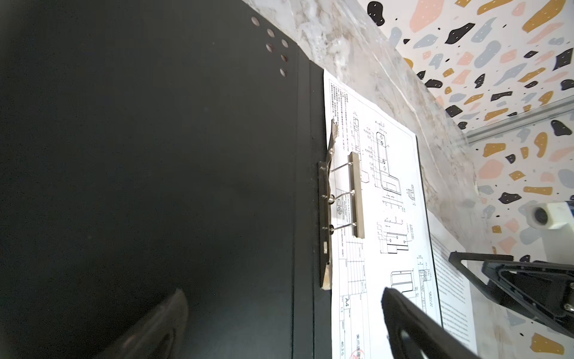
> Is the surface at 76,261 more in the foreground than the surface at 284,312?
Yes.
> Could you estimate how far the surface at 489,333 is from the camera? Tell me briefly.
Somewhere near 0.386 m.
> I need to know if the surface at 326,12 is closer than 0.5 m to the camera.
Yes.
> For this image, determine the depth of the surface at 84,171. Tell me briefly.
About 0.085 m from the camera.
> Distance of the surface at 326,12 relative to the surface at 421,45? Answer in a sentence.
I'd say 0.294 m.
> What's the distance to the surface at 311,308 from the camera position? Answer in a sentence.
The camera is 0.142 m from the surface at 311,308.
